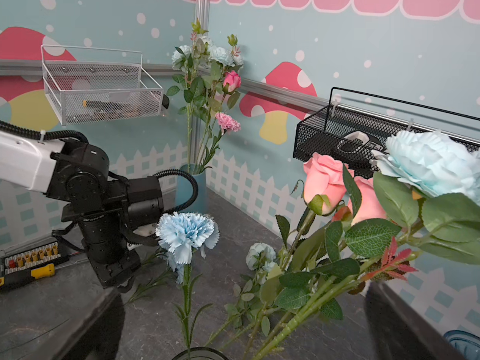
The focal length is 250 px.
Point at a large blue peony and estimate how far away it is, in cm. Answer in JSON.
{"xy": [428, 161], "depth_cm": 16.7}
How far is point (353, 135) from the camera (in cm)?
58.0
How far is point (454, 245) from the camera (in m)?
0.169
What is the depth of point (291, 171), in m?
0.820
